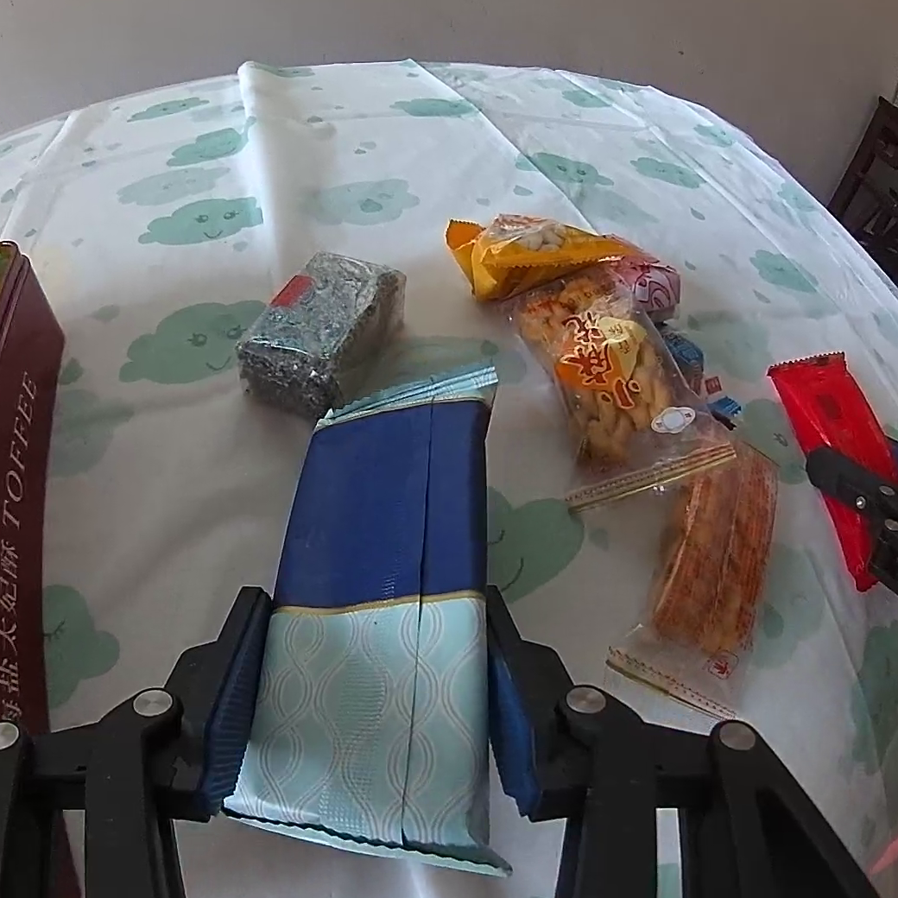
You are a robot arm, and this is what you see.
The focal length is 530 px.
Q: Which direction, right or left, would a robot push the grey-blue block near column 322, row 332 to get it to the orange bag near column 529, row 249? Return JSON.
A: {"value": "right"}
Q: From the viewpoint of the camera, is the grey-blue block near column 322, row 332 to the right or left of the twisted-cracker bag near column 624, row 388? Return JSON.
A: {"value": "left"}
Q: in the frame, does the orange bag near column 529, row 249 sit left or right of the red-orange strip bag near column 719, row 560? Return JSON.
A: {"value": "left"}
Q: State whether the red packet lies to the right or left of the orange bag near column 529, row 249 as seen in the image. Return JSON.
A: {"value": "right"}
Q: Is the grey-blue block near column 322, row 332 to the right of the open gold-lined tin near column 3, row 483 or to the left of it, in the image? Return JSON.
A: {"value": "right"}
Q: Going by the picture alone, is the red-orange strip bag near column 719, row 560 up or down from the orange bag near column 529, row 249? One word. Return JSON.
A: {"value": "down"}
